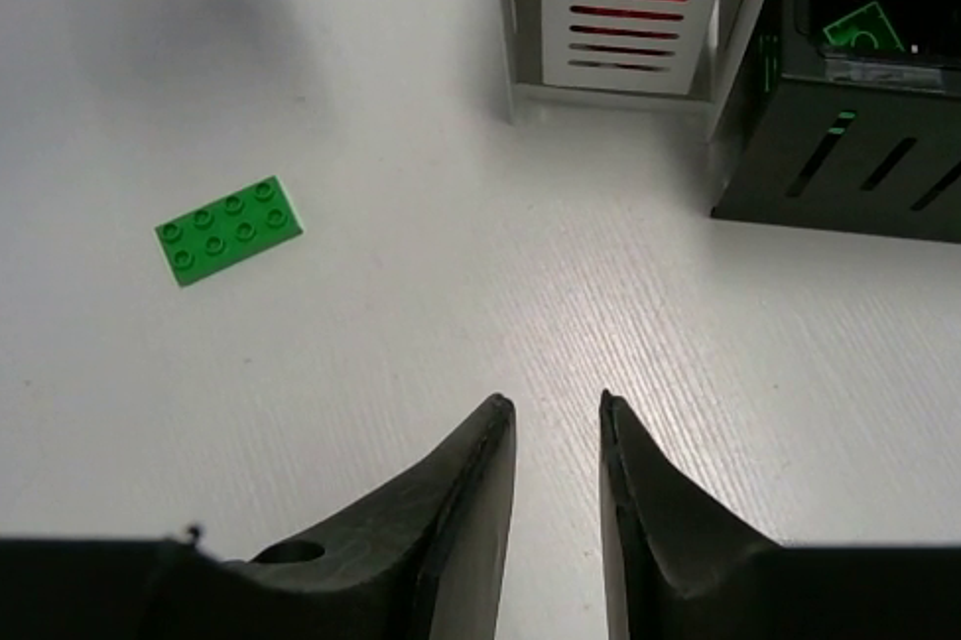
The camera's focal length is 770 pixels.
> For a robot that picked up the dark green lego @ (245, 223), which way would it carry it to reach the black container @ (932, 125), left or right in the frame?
right
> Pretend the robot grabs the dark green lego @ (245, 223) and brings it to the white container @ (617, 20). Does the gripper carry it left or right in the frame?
right
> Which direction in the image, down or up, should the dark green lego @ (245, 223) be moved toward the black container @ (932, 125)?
up
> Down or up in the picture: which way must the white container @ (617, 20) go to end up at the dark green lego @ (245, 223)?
down
